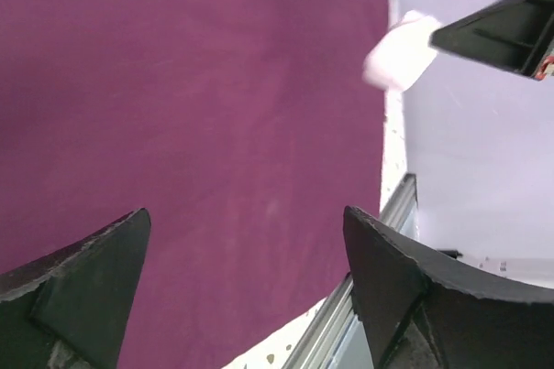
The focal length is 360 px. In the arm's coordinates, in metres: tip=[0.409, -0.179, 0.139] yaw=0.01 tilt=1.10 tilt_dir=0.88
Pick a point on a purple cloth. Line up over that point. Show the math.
Purple cloth: pixel (171, 71)
Going straight down, the gripper lands at: (93, 178)
Gap right in the image ≈ 0.064 m
Gap up in the image ≈ 0.073 m
Image right, in the arm's axes = (cos(yaw), sin(yaw)) = (cos(0.01), sin(0.01)) = (1.000, 0.010)
Image up, in the arm's axes = (-sin(yaw), cos(yaw)) = (-0.010, 1.000)
Move = gap right × image right + gap up × image up = 0.064 × (1.000, 0.010) + 0.073 × (-0.010, 1.000) = (0.063, 0.074) m
Target = tip + move = (0.409, -0.179) + (0.063, 0.074) = (0.472, -0.105) m
Distance to move = √(0.063² + 0.074²) = 0.097 m
Lined up already (within 0.02 m)? 0.097 ≥ 0.02, so no
